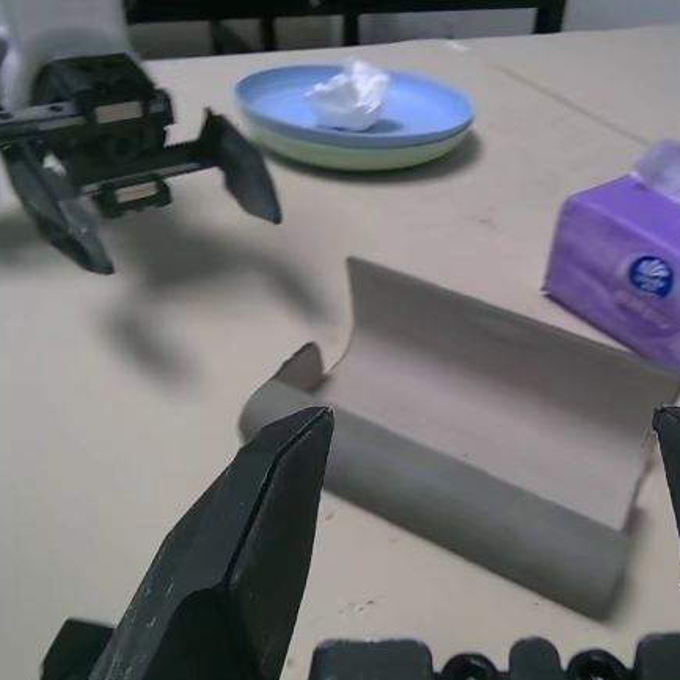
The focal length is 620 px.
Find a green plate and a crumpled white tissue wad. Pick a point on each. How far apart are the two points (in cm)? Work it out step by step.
Green plate: pixel (393, 154), depth: about 44.0 cm
Crumpled white tissue wad: pixel (347, 95), depth: about 47.5 cm
Offset across the image: about 7.0 cm
Depth offset = 47.5 - 44.0 = 3.5 cm
Total distance = sqrt(offset across the image^2 + depth offset^2) = sqrt(7.0^2 + 3.5^2) = 7.8 cm
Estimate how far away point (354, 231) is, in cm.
40.4
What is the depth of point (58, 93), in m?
0.27
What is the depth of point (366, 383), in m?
0.29
